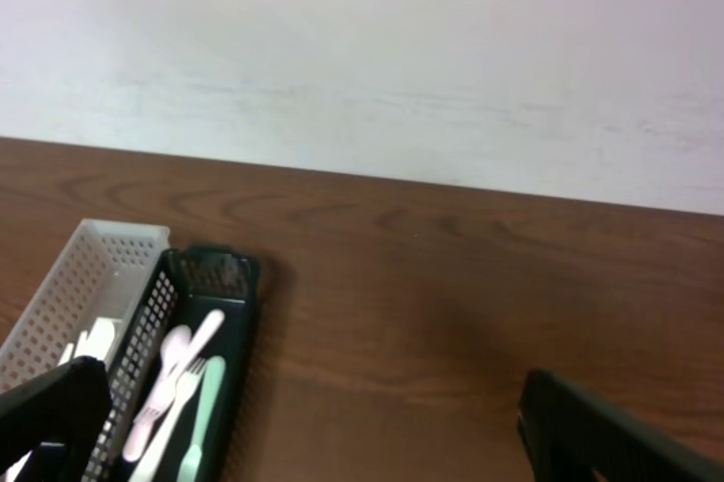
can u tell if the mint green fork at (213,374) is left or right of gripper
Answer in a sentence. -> The mint green fork at (213,374) lies to the gripper's left.
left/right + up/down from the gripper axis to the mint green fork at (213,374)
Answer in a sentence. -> The in-plane displacement from the gripper axis to the mint green fork at (213,374) amounts to 11.5 cm left and 28.6 cm down.
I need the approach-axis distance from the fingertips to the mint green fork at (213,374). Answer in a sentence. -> The mint green fork at (213,374) lies ahead of the gripper tips, along the gripper axis, by 32.4 cm.
